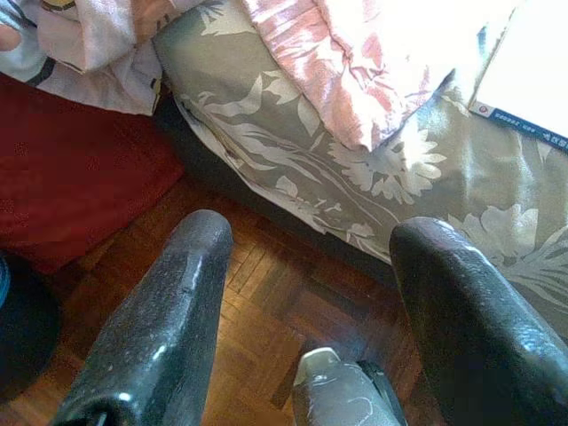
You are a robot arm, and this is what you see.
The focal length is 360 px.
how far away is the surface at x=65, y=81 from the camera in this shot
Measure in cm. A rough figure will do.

It's 42 centimeters away.

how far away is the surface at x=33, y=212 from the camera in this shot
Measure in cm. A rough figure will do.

It's 56 centimeters away.

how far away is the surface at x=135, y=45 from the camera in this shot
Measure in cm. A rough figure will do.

It's 36 centimeters away.

